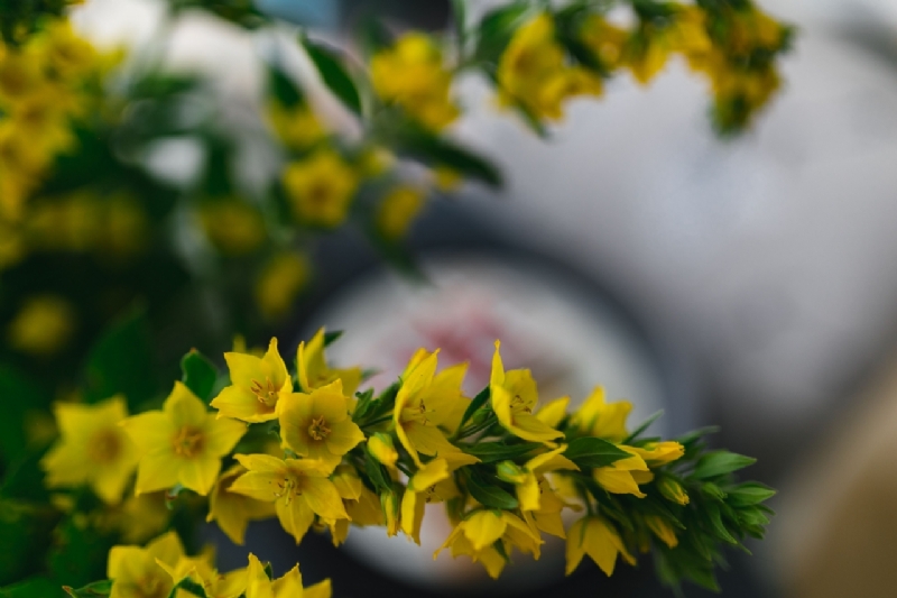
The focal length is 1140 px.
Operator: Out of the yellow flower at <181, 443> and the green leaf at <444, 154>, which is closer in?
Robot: yellow flower
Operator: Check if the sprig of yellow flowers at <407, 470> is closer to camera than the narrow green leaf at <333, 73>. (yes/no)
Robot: Yes
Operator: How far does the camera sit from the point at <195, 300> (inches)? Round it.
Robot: 16
